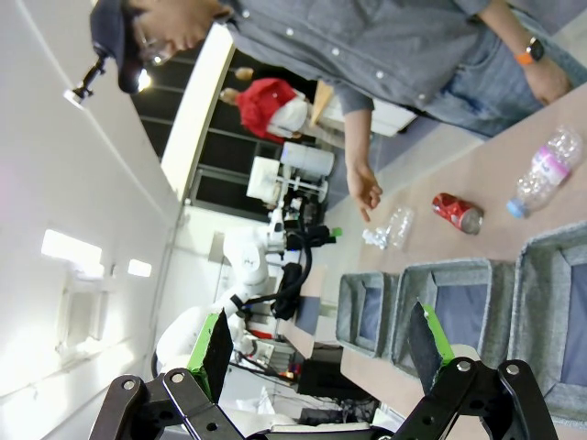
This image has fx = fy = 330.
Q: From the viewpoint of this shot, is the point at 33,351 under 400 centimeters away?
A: Yes
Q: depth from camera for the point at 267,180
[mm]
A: 4570 millimeters
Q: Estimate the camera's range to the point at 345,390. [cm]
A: 197.9 centimeters
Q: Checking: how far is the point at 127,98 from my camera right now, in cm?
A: 263.9 centimeters
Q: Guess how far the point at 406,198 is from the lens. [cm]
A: 91.7 centimeters
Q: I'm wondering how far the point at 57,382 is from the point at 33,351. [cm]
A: 51.6 centimeters
